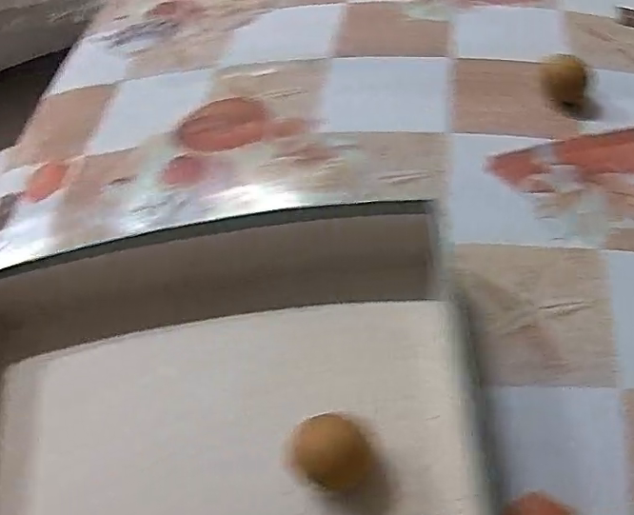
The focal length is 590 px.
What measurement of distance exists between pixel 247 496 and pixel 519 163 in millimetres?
182

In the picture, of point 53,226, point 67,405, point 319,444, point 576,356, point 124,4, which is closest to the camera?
point 319,444

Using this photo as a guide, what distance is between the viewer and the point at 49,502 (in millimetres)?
200

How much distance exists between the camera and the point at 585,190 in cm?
24.1

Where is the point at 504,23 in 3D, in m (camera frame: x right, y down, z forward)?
(0.100, -0.144, 0.320)

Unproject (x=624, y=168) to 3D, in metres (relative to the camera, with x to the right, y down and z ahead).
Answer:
(0.139, -0.047, 0.247)

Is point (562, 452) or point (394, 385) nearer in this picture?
point (562, 452)

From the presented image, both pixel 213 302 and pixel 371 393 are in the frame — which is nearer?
pixel 371 393

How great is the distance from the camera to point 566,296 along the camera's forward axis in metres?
0.214

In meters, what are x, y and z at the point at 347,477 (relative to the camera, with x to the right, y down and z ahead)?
(0.008, 0.066, 0.171)

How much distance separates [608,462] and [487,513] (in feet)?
0.201

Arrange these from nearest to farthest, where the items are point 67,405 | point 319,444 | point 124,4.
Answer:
point 319,444, point 67,405, point 124,4

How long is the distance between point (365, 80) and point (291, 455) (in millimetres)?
201

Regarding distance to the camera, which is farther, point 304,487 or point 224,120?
point 224,120

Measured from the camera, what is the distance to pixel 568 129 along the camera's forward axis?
26.4cm

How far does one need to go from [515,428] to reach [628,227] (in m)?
0.106

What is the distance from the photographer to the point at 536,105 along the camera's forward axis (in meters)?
0.276

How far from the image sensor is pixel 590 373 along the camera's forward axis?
19.4 cm

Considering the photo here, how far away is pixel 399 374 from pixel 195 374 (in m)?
0.078

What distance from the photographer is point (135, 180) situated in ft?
0.945

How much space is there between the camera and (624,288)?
0.211m

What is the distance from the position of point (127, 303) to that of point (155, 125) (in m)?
0.112

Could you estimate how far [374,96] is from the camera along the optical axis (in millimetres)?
293
